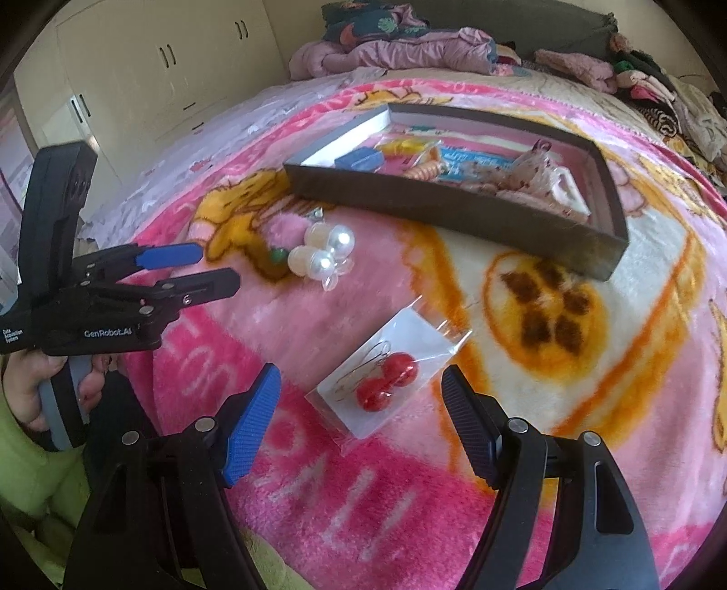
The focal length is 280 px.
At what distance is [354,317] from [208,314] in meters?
0.12

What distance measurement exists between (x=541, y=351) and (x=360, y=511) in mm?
130

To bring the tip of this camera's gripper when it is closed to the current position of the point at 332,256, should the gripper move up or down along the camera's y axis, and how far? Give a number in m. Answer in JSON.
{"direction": "up", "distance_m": 0.064}

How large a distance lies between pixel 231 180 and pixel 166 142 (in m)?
2.03

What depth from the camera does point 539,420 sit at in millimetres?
114

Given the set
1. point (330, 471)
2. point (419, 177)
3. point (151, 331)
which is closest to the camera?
point (151, 331)

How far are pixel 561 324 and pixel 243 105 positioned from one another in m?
1.43

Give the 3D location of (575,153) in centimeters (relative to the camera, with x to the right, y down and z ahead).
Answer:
(27.0, -18.3, 23.7)

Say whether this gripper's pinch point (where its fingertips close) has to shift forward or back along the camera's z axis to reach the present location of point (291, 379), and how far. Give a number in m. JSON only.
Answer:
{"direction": "forward", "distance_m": 0.028}

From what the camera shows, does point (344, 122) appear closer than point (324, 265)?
No

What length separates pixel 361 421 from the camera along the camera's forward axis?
0.421 ft

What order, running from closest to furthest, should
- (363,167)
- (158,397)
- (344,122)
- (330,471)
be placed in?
(330,471) → (158,397) → (363,167) → (344,122)

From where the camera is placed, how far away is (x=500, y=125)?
28.1 centimetres

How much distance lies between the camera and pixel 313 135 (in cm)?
39.3

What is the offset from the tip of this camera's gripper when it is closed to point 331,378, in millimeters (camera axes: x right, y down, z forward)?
(-17, 7, 18)

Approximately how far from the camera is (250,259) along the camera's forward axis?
0.740 ft

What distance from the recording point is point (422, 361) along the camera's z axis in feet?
0.44

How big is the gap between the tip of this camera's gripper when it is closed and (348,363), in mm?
21

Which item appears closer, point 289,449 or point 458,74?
point 289,449

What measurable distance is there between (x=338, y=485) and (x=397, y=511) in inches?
1.30

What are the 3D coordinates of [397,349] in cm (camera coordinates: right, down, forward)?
(1.9, 2.6, 14.3)

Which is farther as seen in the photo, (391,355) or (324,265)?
(324,265)

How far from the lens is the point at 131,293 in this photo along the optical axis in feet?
0.34

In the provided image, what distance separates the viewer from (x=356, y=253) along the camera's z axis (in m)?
0.20

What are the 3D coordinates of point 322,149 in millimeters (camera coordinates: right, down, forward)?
(-43, -170, 282)

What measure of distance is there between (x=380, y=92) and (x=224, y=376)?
24.91 inches

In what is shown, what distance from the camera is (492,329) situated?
0.15 meters
